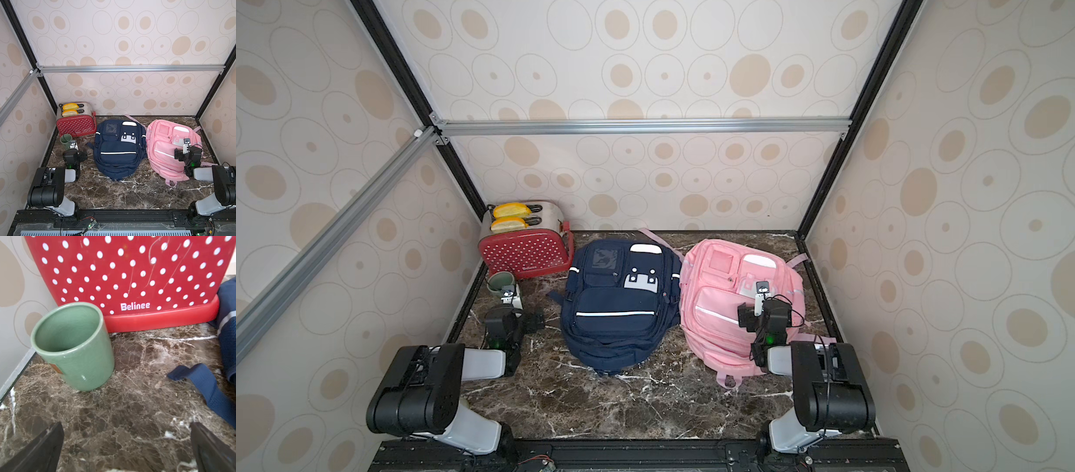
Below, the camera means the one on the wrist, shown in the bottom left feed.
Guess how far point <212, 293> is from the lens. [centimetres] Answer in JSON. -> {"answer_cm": 18.1}
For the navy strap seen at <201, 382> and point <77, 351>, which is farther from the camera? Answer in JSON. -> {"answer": "navy strap seen at <201, 382>"}
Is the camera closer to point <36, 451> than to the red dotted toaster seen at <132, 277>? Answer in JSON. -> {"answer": true}
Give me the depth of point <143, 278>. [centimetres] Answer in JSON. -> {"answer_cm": 16.6}
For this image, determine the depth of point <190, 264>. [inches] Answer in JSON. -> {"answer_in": 6.0}
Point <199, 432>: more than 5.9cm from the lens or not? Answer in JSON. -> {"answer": true}
